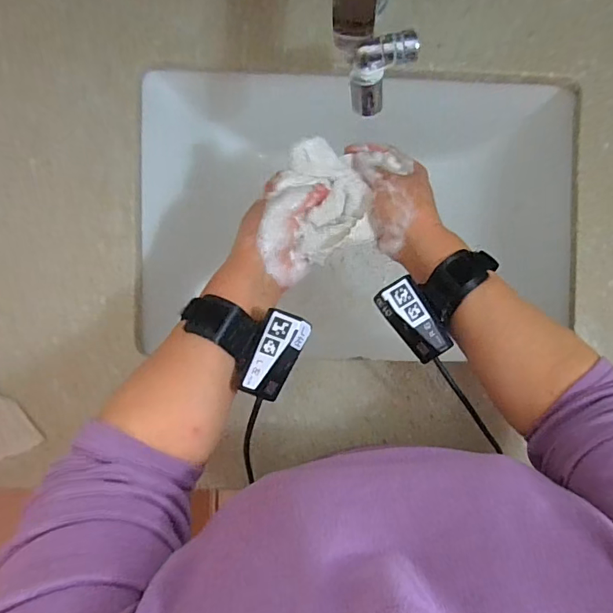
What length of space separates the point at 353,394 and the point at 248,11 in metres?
0.40

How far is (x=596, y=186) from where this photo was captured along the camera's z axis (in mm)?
447

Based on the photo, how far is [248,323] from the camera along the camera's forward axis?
0.38 m

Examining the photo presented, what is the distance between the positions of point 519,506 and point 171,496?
219 mm

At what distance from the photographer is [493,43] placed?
1.584ft

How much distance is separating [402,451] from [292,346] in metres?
0.12

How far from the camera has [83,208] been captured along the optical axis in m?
0.52

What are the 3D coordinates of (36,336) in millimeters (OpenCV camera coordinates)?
(-258, 39, 504)

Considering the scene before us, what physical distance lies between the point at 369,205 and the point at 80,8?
1.202 ft

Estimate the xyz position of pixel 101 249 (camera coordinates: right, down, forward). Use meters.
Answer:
(-0.194, -0.048, 0.506)

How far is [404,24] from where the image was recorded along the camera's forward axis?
1.648 feet

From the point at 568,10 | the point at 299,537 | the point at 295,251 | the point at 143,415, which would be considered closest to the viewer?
the point at 299,537

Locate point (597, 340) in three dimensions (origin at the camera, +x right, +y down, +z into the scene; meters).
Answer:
(0.303, 0.037, 0.429)

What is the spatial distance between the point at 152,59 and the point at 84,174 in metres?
0.13

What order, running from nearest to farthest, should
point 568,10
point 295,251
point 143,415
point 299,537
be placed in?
point 299,537 < point 143,415 < point 295,251 < point 568,10

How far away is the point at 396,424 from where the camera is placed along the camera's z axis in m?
0.44

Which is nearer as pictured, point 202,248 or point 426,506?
point 426,506

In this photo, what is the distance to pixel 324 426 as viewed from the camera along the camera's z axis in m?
0.45

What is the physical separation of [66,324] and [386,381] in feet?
1.06

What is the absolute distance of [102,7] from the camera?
0.55 meters

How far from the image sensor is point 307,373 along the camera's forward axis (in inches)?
18.26

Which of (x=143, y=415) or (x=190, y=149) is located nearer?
(x=143, y=415)
